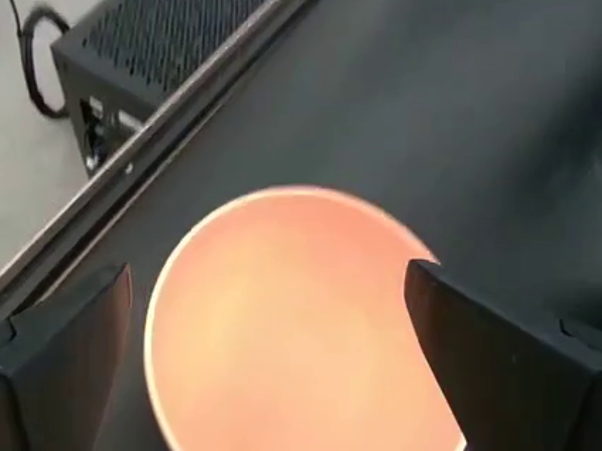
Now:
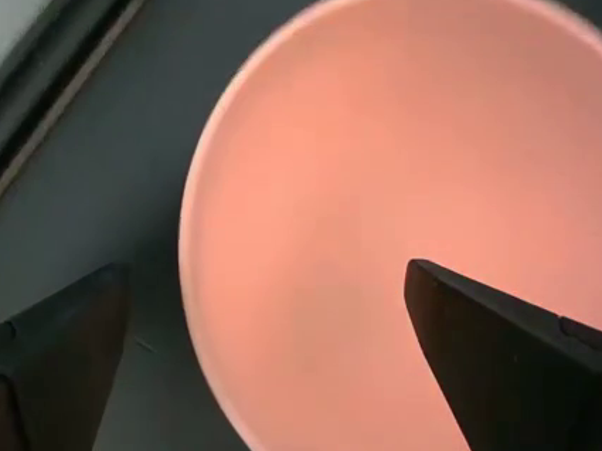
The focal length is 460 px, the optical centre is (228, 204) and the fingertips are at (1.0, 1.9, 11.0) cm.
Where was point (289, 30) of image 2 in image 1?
[222, 212]
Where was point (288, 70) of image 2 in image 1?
[222, 237]
